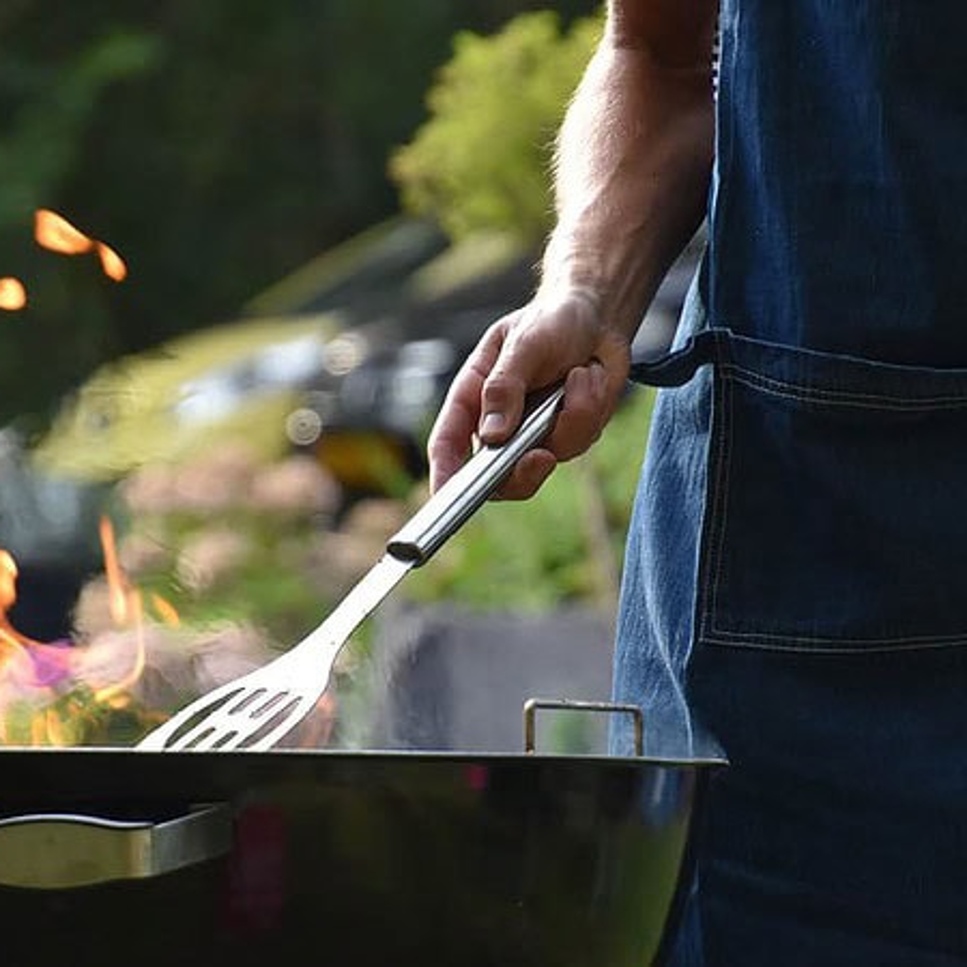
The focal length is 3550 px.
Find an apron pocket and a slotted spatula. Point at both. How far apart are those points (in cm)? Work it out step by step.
Apron pocket: pixel (929, 499), depth ≈ 187.8 cm
Slotted spatula: pixel (319, 650), depth ≈ 176.1 cm
Gap in the image plane ≈ 32.8 cm
Depth gap = 187.8 - 176.1 = 11.7 cm
Straight-line distance = √(gap in the image plane² + depth gap²) = √(32.8² + 11.7²) = 34.8 cm
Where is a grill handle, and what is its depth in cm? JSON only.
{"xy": [80, 847], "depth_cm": 158.7}
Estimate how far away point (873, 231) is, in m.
1.910
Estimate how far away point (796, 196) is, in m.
1.929
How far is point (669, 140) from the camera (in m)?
2.085
